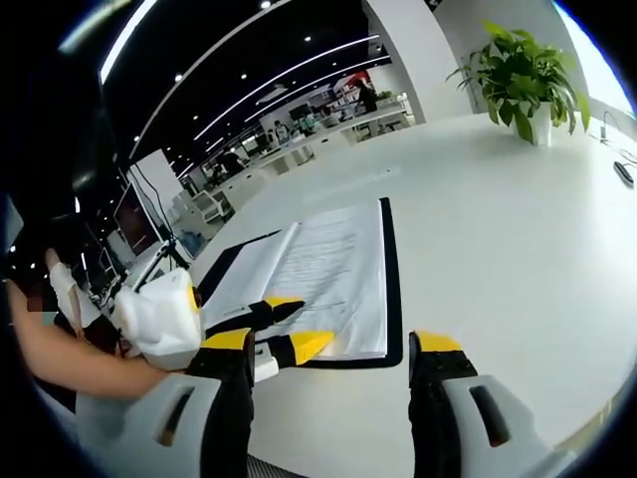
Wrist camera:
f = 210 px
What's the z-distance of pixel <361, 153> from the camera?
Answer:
About 30.9 inches from the camera.
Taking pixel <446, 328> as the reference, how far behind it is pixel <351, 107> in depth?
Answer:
Around 144.7 inches deeper.
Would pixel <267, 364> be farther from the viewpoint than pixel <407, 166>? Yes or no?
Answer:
no
